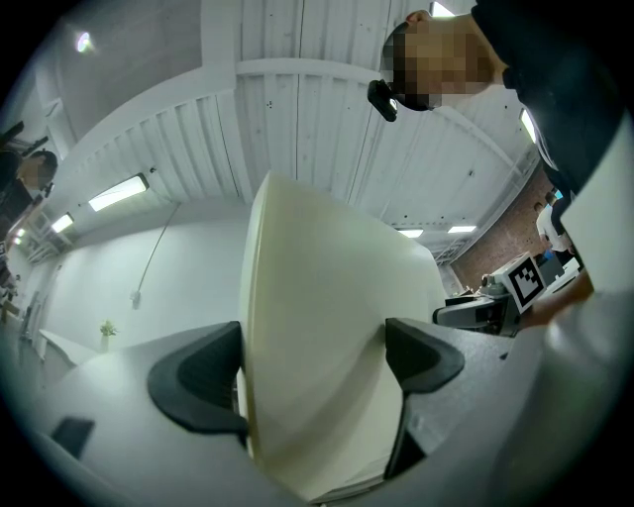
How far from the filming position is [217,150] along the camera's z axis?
4.377 ft

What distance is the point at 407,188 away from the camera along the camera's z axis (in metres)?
2.269

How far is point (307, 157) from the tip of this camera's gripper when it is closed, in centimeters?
198.7

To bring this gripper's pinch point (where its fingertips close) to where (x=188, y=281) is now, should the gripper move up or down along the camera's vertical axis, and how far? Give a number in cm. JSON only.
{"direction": "down", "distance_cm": 22.5}

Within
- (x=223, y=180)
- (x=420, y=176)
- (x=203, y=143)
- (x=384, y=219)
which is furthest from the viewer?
(x=384, y=219)

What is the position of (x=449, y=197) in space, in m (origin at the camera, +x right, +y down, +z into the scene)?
(2.848, -1.193, 2.518)

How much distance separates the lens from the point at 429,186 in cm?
226.7

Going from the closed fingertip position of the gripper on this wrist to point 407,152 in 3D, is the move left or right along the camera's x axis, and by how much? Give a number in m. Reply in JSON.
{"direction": "right", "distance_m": 1.287}

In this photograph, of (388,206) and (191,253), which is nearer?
(191,253)

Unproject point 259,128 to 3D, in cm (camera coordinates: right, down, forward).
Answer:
(-63.4, -134.3, 127.5)

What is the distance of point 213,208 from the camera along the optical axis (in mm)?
1696

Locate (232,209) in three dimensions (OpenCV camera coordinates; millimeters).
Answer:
(-1085, -547, 1708)

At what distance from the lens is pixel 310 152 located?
1616mm

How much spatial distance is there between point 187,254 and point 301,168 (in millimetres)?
1681

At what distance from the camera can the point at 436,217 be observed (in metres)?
3.025

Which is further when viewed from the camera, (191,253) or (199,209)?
(199,209)

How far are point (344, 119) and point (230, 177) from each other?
61.31 inches

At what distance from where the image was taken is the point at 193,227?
150.4cm

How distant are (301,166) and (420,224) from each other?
3.048m

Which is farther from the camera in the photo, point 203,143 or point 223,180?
point 223,180

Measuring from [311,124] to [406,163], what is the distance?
4.967ft

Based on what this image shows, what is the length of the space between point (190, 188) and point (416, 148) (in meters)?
3.242

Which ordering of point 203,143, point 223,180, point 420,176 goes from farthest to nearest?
point 420,176, point 223,180, point 203,143

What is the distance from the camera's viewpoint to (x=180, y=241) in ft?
4.517

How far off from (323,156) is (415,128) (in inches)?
52.70

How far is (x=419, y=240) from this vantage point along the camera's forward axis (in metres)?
3.497

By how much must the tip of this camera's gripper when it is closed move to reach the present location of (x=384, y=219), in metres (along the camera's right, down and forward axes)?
(1.346, -0.724, 2.728)
